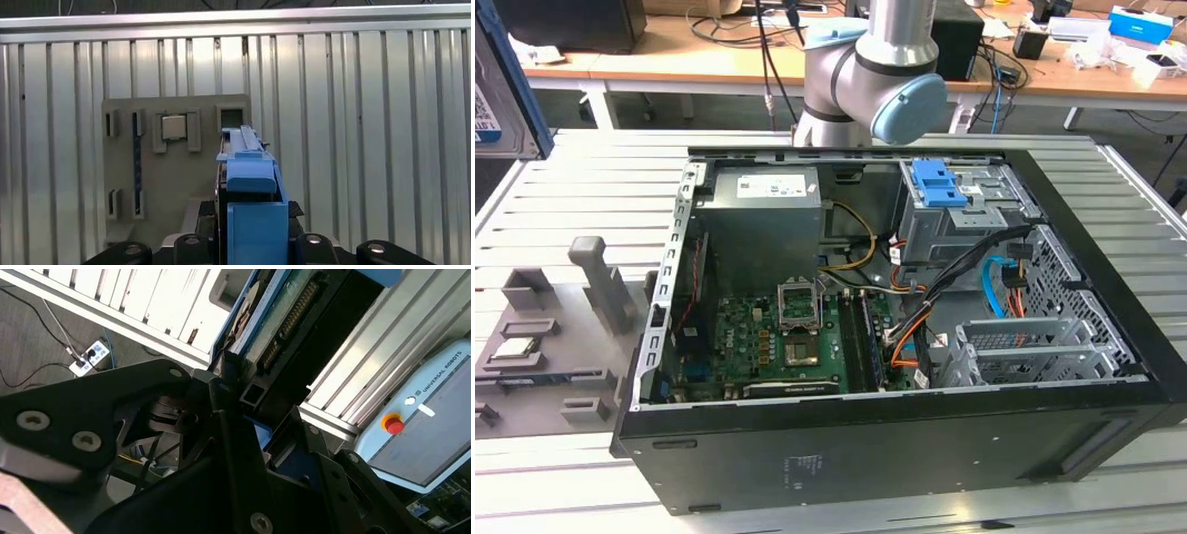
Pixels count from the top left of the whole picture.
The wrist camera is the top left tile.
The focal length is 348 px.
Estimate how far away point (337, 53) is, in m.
0.50
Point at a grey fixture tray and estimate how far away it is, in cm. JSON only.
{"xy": [149, 171], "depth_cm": 48.0}
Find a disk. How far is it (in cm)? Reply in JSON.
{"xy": [246, 153], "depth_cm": 14.3}
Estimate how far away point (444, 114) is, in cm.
49.9
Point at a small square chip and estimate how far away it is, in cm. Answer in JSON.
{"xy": [175, 125], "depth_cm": 47.4}
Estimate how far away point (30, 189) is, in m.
0.49
